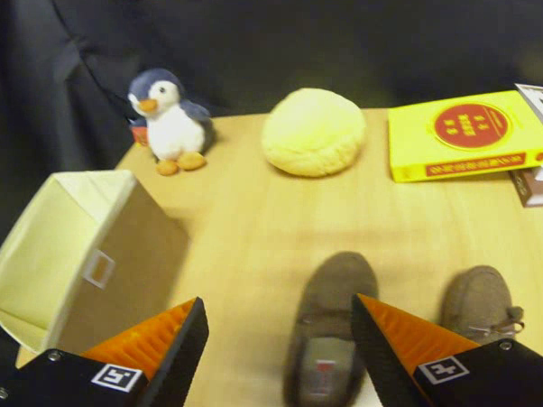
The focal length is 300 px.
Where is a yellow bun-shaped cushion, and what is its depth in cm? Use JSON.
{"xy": [313, 128], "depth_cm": 42.4}
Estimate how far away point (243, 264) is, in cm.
39.7
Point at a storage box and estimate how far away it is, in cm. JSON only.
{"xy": [88, 259], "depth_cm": 24.0}
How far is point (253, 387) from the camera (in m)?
0.263
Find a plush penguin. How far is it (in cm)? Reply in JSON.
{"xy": [180, 131], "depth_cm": 53.0}
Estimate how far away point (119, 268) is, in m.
0.282
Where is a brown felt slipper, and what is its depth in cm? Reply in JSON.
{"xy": [481, 316], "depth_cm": 20.4}
